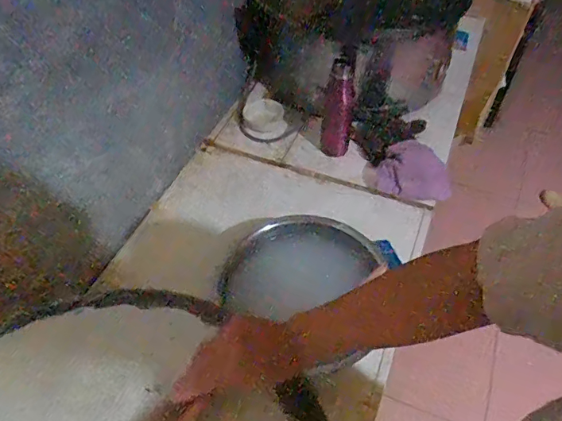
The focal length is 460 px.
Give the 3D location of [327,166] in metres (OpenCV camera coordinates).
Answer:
(0.111, -0.103, 1.065)

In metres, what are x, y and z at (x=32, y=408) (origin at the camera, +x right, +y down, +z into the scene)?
(-0.290, 0.232, 0.535)

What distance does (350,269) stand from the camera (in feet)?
2.801

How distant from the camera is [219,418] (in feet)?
1.645

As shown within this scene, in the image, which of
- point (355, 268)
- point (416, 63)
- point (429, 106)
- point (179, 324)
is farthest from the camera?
point (429, 106)

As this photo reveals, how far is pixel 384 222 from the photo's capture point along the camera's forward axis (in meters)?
1.073

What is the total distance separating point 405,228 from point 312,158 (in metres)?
0.275

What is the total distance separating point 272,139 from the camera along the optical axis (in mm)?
1120

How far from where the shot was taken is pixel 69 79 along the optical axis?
0.861m

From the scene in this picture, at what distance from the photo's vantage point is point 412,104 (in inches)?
41.80

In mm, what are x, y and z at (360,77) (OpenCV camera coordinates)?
(179, -298, 1025)

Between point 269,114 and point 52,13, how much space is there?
19.61 inches

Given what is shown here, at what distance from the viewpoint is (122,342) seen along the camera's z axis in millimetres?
562

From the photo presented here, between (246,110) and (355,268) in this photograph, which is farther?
(246,110)

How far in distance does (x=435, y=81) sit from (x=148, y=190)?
669 millimetres

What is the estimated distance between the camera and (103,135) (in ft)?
3.055

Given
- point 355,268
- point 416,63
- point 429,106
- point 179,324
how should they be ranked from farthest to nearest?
point 429,106 → point 416,63 → point 355,268 → point 179,324

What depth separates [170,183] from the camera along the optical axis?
3.423ft

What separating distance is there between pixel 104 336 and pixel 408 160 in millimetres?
687

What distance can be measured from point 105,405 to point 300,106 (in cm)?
79.4

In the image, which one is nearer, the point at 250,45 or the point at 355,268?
the point at 355,268

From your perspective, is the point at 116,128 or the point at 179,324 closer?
the point at 179,324

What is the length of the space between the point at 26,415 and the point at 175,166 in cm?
61.3
